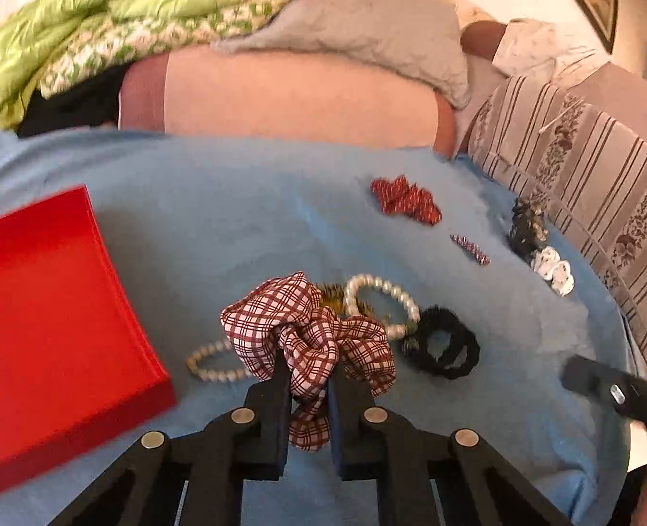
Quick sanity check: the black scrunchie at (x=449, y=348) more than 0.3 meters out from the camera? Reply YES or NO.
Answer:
NO
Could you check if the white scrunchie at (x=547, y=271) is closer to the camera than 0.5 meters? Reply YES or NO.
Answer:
YES
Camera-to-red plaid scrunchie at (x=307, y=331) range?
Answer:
0.112 meters
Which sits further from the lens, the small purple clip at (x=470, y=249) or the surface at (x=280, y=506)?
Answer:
the small purple clip at (x=470, y=249)
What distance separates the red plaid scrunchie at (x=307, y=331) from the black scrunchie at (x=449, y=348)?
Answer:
0.150 meters
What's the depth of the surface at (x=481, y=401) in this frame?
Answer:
0.182 meters
